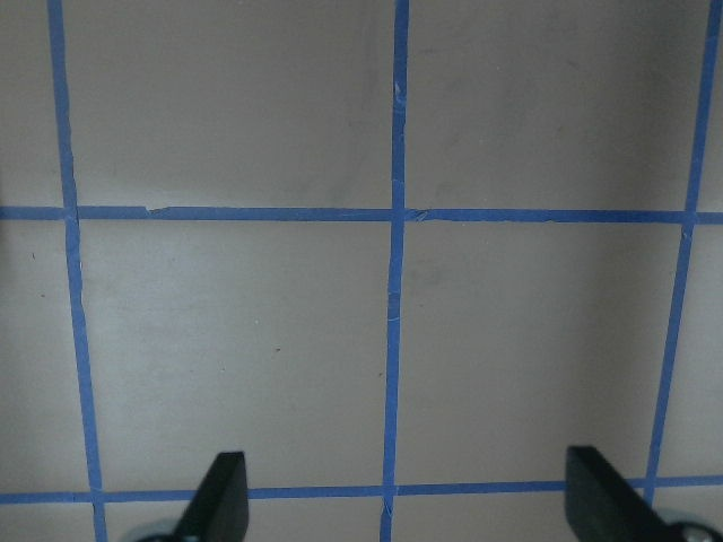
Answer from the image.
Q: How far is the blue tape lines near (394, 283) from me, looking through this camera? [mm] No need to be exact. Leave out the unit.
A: 424
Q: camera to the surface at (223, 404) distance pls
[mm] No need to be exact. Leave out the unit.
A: 436
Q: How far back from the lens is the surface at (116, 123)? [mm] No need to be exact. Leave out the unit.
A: 385
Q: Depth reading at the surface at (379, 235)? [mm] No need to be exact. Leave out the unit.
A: 416
